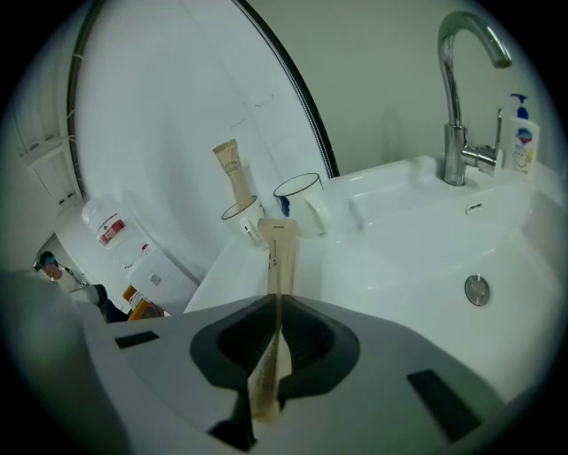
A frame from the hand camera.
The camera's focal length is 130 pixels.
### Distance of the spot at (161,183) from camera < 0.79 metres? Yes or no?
Yes

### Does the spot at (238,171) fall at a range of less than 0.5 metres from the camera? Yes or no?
Yes

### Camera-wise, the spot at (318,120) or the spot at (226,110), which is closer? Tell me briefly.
The spot at (226,110), I think.

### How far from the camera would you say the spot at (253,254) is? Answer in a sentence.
Its depth is about 0.268 metres.

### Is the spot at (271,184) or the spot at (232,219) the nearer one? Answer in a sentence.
That's the spot at (232,219).

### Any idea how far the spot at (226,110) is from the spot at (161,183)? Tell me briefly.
Close to 0.380 metres.

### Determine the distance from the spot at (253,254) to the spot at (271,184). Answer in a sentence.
I'd say 0.163 metres.

